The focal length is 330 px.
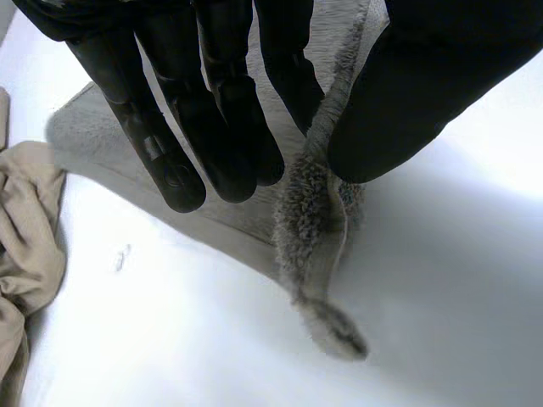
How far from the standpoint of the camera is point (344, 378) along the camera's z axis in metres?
0.172

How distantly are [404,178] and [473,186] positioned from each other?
0.034 meters

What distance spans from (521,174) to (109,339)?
282 mm

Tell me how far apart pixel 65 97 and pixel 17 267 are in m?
0.211

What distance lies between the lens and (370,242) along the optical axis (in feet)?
0.594

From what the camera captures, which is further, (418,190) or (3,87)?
(3,87)

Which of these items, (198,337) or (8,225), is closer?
(198,337)

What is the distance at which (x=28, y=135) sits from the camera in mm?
422

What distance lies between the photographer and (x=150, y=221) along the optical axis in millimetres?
265

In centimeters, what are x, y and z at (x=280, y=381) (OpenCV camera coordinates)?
(0.5, 9.8, 18.5)

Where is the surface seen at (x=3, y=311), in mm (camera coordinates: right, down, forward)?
(-216, 85, 265)

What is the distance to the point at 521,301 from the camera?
149 millimetres

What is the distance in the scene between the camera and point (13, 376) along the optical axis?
27.8 cm

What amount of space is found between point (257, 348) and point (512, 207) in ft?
0.507

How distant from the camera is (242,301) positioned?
21.0 centimetres

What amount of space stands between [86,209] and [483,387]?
0.319 metres

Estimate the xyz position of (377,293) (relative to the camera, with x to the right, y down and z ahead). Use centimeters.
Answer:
(5.5, 4.6, 17.3)

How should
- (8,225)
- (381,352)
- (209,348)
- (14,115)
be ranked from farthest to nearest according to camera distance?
(14,115) → (8,225) → (209,348) → (381,352)

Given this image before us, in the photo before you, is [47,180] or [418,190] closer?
[418,190]

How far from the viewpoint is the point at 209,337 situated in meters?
0.213

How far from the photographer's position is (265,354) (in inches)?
7.66

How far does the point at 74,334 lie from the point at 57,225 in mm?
115

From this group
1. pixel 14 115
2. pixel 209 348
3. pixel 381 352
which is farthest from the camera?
pixel 14 115
